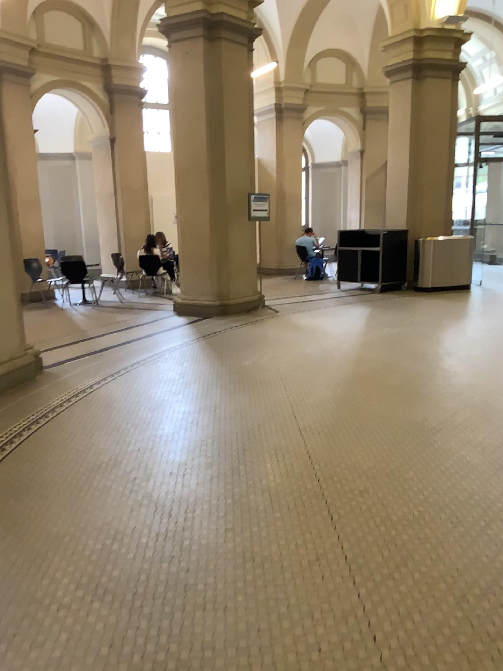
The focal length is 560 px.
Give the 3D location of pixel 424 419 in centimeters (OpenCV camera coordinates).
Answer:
(123, 61, 400)

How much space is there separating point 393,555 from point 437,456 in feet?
3.70

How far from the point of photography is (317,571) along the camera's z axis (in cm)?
231

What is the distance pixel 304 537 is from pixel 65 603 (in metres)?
1.04

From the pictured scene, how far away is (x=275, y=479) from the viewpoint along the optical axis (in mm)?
3117

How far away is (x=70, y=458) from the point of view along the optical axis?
3459 millimetres

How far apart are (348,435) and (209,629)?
1936 mm

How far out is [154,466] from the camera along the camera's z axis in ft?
10.9

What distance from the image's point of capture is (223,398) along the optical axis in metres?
4.56

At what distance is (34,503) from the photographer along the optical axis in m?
2.92

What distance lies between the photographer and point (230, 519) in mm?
2717

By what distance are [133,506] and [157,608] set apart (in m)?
0.81

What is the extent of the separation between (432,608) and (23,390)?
153 inches

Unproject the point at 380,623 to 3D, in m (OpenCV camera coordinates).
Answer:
(0.46, 1.04, 2.00)

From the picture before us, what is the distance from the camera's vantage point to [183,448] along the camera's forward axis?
3588 mm

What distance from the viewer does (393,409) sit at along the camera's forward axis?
4.22 meters

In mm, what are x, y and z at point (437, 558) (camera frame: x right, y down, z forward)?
(787, 955, 2381)
